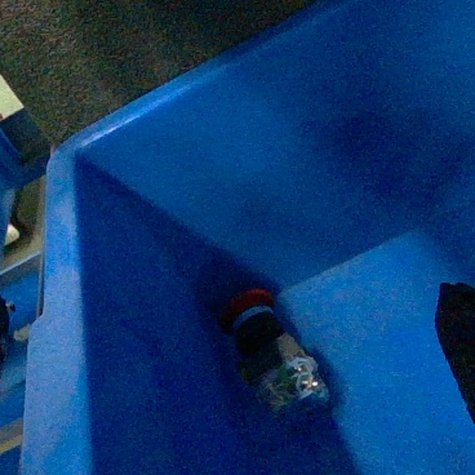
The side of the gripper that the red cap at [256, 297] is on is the right.
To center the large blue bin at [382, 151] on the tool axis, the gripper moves 11.0 cm right and 6.6 cm down.
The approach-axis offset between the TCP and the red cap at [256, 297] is 17.4 cm.
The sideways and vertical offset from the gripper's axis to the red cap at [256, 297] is 3.9 cm right and 15.6 cm down.
